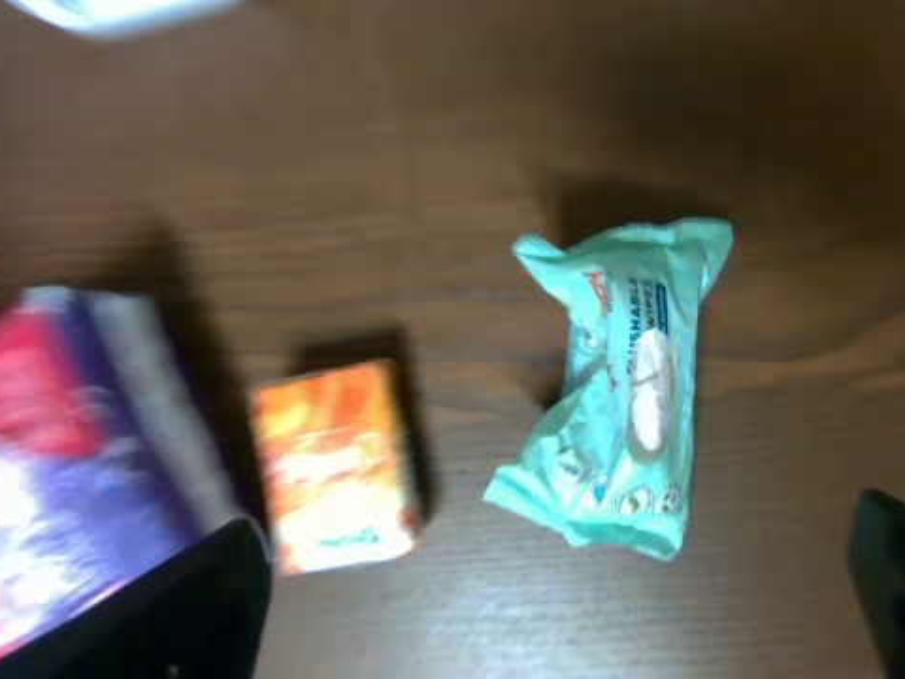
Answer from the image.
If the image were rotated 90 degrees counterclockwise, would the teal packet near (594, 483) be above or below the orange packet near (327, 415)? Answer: Above
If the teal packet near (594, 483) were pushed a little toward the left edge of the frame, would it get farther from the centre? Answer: No
